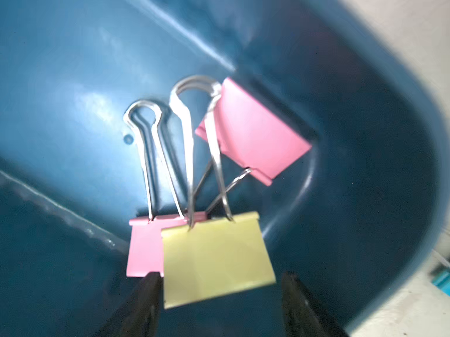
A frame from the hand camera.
<question>Report the point-to-point distance between the pink clip located at column 258, row 141 and the yellow clip located at column 200, row 263. Measure in cm. Just the number.</question>
<answer>6.8</answer>
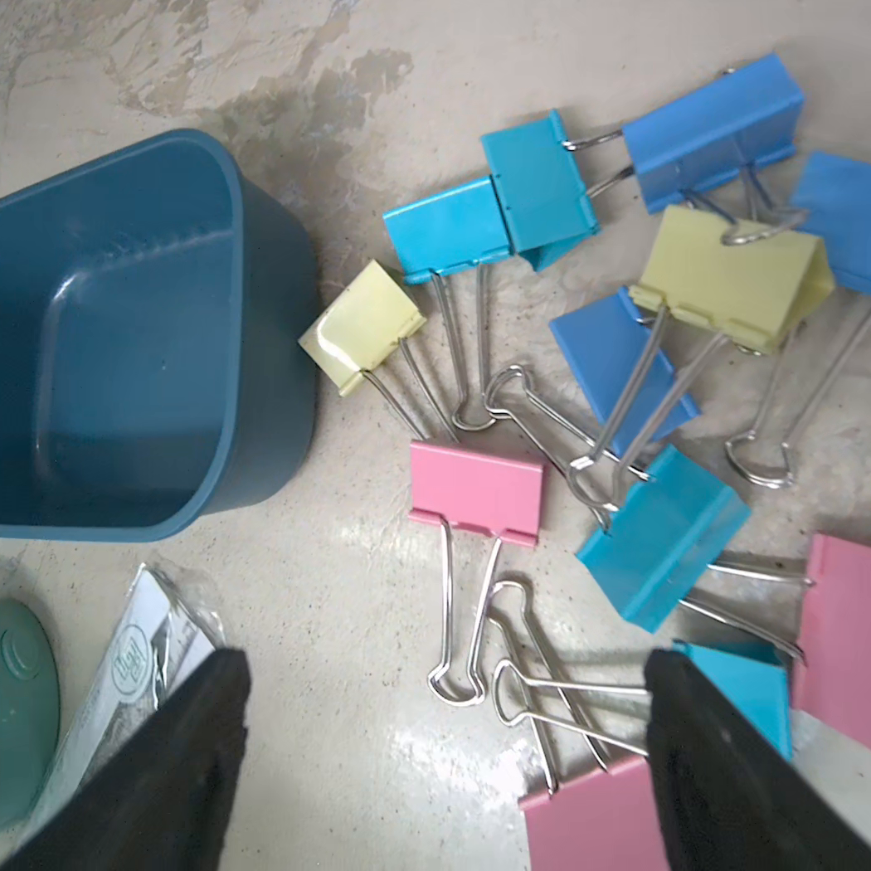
<question>Report the point-to-point distance between the pink clip located at column 479, row 492 and the blue clip located at column 727, row 126. Measure in cm. Just the number.</question>
<answer>14.4</answer>
